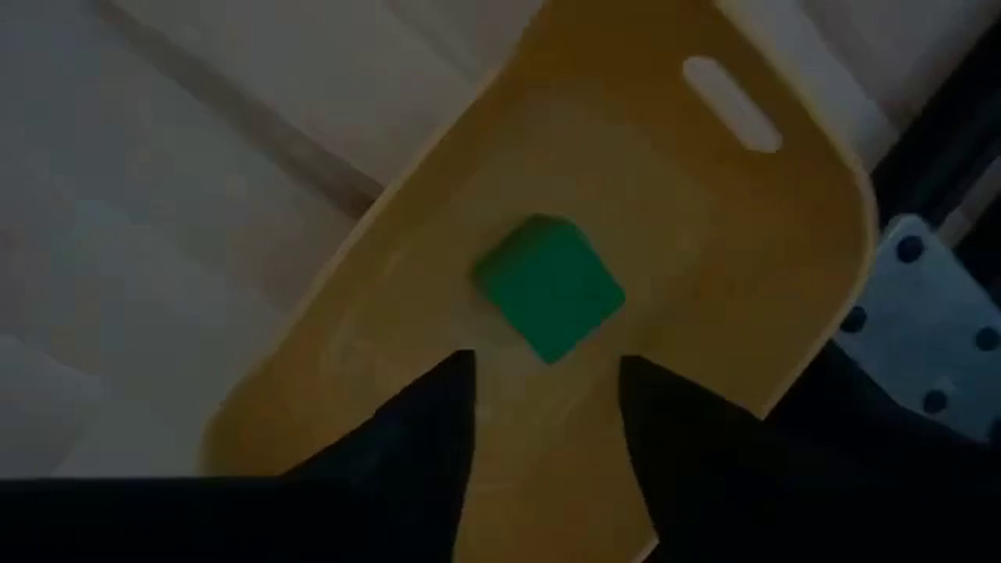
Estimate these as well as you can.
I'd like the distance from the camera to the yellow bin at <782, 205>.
About 14.5 cm.
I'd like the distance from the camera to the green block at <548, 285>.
About 14.2 cm.
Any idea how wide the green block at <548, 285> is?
About 3.1 cm.
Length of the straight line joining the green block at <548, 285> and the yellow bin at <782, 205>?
About 7.1 cm.
